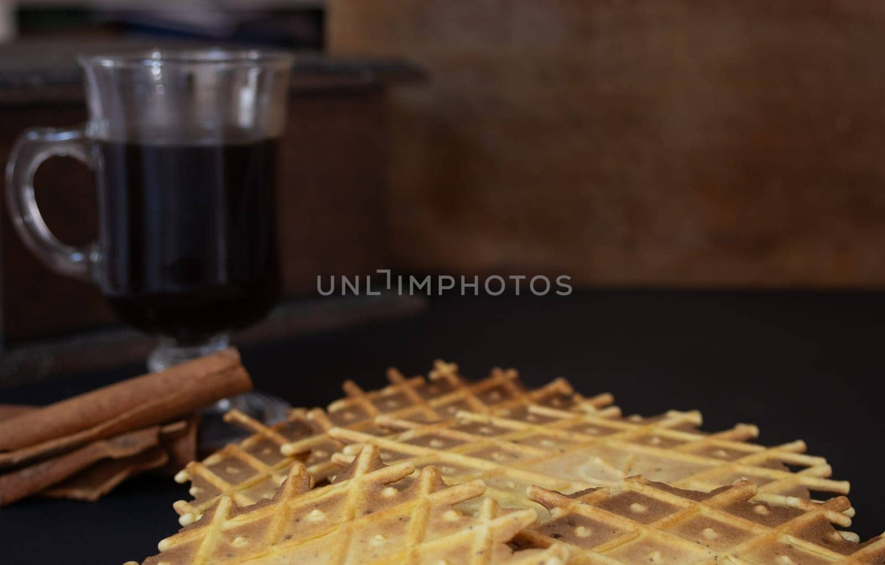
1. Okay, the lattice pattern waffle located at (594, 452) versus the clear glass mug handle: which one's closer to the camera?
The lattice pattern waffle
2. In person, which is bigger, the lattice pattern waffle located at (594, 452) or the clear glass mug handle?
The lattice pattern waffle
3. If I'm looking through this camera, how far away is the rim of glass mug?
52.4 cm
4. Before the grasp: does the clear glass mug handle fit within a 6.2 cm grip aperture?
Yes
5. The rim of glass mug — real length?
7.4 cm
